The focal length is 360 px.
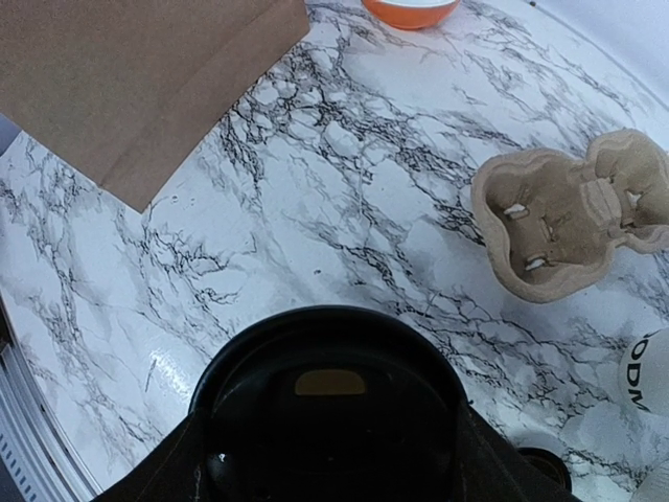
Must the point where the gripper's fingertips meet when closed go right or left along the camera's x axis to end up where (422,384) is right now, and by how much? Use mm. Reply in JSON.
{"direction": "right", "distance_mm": 26}

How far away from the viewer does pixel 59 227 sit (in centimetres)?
30.7

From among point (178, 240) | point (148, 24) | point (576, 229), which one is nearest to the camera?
point (148, 24)

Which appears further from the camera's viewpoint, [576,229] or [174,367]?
[174,367]

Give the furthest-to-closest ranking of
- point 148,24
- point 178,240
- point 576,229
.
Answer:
point 178,240 > point 576,229 > point 148,24

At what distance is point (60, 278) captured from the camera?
0.289 meters

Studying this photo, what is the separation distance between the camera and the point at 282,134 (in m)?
0.304

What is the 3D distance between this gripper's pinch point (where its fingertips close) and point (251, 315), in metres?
0.177

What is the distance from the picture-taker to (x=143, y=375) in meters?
0.254

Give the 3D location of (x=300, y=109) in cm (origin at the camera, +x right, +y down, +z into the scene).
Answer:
(-2.3, -12.6, 31.1)

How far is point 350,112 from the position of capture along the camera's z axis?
304 mm

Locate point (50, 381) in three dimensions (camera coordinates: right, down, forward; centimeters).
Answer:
(-26.4, 12.7, 26.0)

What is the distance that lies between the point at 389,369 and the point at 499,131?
0.272 metres

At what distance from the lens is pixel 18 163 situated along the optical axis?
1.146 feet

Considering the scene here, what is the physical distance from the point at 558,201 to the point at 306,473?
25.9cm

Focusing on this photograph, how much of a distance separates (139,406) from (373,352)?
9.60 inches

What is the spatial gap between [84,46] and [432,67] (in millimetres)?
298

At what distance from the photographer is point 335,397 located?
9.2 cm

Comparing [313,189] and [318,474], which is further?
[313,189]

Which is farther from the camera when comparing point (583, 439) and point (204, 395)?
point (583, 439)

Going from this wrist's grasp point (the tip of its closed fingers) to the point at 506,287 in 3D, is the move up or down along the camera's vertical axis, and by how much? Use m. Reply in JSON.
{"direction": "up", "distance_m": 0.027}

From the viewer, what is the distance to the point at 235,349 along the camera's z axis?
0.096 metres

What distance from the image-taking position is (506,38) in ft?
1.047

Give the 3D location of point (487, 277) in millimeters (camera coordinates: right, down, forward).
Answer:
(121, 22, 251)

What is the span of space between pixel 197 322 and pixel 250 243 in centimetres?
7.5

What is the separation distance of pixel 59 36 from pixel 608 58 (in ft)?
1.765

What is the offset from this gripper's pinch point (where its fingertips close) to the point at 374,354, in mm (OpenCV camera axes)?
(12, -22, 3)
